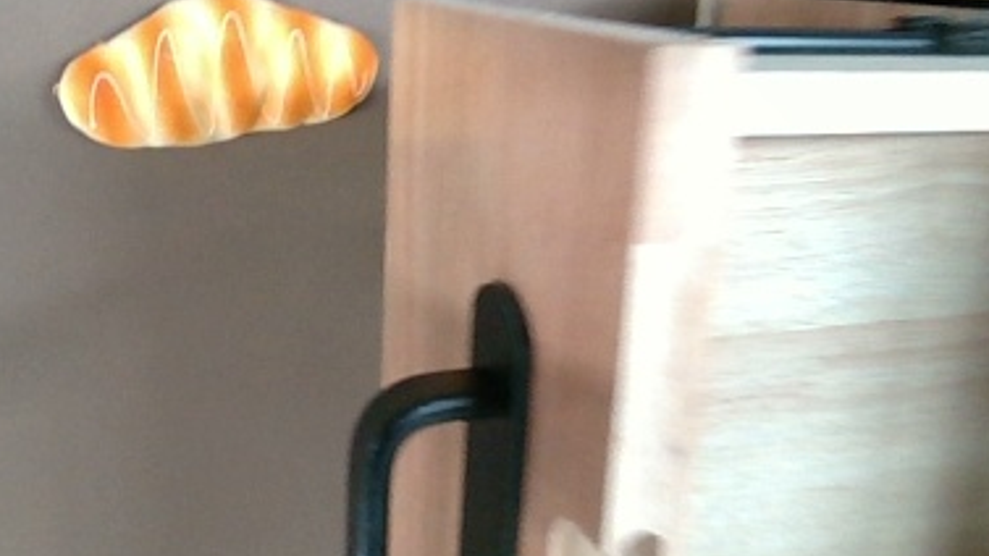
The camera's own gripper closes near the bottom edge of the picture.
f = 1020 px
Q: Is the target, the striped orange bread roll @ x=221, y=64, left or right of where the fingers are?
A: Easy: left.
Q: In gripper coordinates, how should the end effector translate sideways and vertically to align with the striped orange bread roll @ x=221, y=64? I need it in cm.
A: Go 4.3 cm left and 7.5 cm up.
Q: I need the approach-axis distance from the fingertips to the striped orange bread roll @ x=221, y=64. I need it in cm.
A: 26.9 cm in the pointing direction.
